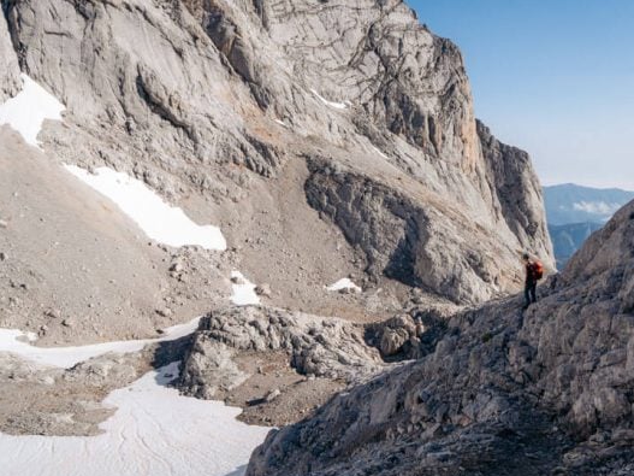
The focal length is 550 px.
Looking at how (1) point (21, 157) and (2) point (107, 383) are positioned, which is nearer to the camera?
(2) point (107, 383)

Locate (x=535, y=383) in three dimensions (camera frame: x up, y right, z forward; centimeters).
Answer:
(-354, 542, 1336)

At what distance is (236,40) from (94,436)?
5550 cm

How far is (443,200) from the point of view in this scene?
67902 millimetres

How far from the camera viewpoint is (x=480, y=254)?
189 feet

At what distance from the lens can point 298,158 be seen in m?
65.0

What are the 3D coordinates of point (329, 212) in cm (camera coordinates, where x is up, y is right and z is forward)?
(296, 156, 6068)

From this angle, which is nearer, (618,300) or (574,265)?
(618,300)

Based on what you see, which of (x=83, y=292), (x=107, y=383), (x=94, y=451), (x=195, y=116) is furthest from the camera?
(x=195, y=116)

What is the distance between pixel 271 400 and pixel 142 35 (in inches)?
1885

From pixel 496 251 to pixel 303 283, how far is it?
926 inches

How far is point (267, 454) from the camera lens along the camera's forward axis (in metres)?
19.2

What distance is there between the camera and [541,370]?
44.6ft

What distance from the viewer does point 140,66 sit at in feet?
200

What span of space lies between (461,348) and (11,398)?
23.9m

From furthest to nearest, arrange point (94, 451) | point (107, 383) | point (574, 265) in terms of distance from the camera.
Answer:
1. point (107, 383)
2. point (94, 451)
3. point (574, 265)

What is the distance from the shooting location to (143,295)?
44.6m

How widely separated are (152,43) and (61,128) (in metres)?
15.8

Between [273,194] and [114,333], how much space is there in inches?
990

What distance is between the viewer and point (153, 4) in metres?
66.9

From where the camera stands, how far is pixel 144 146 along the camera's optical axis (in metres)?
58.4

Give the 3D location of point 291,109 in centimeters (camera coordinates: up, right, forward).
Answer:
(1690, -303, 7079)

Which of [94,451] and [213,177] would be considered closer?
[94,451]
